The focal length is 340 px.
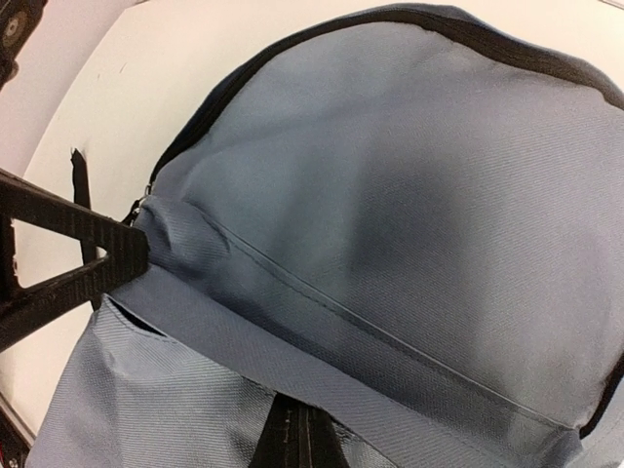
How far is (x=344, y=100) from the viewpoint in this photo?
0.16m

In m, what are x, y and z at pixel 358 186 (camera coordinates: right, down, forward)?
(0.023, -0.021, 0.144)

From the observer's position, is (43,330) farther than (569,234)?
Yes

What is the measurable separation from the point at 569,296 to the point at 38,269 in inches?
19.88

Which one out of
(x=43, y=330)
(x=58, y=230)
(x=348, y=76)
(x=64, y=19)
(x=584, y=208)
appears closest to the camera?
(x=58, y=230)

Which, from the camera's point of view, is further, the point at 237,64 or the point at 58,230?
the point at 237,64

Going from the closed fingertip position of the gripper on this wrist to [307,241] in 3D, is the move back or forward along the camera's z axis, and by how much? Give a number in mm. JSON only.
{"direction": "forward", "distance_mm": 49}

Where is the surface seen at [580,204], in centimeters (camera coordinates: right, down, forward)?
(12.1, -1.3, 11.3)

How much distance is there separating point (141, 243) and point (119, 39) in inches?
21.94

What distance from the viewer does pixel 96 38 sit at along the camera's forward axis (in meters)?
0.50

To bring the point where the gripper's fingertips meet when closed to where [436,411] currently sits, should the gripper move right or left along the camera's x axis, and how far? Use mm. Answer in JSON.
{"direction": "right", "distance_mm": 46}

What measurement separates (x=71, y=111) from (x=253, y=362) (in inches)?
21.50

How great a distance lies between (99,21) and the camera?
1.629 feet

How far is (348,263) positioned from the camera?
13.5 cm

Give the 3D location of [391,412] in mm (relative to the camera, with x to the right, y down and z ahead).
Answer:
(25, 52, 87)

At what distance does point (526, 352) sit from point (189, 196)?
16.2 cm

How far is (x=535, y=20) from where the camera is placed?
0.823ft

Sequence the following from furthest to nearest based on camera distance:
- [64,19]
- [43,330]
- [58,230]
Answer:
[64,19], [43,330], [58,230]

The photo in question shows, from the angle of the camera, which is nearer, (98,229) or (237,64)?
(98,229)

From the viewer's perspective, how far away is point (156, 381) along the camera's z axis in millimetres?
130

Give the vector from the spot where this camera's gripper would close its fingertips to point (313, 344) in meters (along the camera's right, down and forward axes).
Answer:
(0.001, -0.009, 0.032)

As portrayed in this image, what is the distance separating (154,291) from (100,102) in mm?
430

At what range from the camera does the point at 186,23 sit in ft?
1.32

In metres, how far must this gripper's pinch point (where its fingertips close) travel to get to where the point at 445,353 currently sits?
0.05

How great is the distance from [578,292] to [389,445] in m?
0.10

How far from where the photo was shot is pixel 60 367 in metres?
0.28

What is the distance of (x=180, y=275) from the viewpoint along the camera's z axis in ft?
0.45
